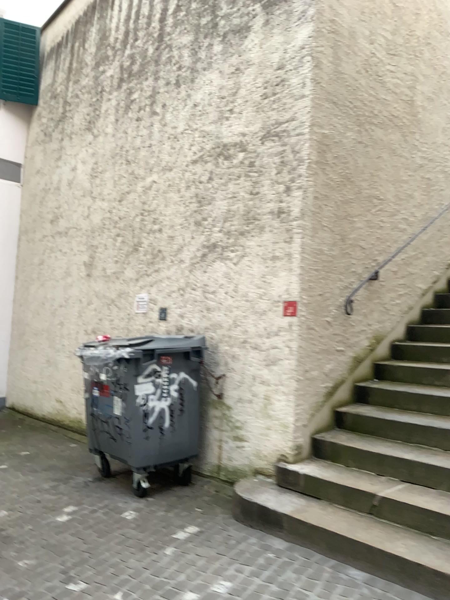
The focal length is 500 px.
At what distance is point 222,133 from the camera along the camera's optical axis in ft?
16.0

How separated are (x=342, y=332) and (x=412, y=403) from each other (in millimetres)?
802

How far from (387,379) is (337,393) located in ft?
1.88

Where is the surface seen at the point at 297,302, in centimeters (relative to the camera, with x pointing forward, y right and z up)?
(398, 57, -3)

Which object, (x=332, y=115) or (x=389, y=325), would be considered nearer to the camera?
(x=332, y=115)

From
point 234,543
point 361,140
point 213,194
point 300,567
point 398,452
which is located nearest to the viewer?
point 300,567

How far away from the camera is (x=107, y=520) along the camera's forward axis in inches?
146

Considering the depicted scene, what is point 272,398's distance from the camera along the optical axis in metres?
4.03

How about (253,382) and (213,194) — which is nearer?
(253,382)

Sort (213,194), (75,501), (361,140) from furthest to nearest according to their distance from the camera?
(213,194)
(361,140)
(75,501)

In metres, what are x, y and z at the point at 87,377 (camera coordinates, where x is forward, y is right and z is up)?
(4.76, -1.32, -0.75)

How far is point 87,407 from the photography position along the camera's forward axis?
476cm

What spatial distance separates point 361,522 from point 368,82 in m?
3.70

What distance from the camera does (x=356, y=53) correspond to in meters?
4.50

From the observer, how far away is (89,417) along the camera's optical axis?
15.5 feet

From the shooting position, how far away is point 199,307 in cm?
491

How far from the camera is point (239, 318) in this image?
4441 mm

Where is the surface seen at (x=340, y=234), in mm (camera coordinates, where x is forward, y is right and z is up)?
(4340, 982, 550)

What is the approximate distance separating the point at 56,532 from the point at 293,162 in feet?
10.9

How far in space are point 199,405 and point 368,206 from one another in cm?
240

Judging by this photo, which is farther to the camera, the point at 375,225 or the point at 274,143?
the point at 375,225

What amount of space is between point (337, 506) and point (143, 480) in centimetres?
165

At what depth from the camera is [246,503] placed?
3711 mm
